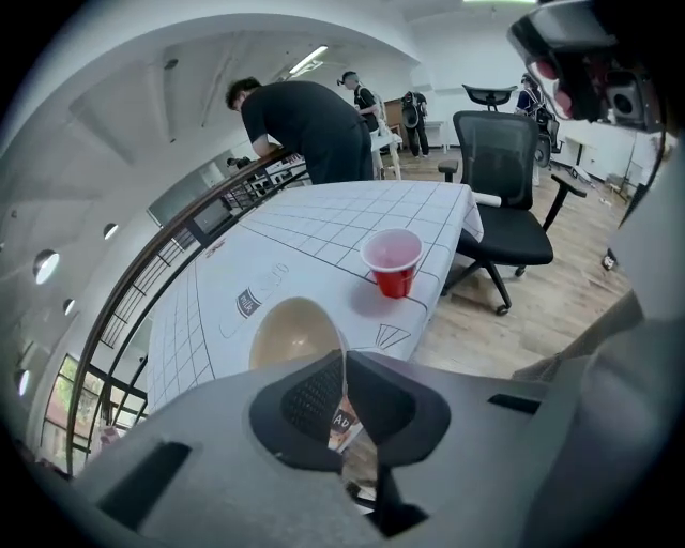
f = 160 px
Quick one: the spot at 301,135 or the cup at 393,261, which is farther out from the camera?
spot at 301,135
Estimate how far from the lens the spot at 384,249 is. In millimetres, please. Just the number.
213
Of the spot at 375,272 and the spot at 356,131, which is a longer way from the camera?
spot at 356,131
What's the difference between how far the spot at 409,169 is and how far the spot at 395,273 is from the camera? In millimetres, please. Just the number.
2432
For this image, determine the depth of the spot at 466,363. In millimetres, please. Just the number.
651
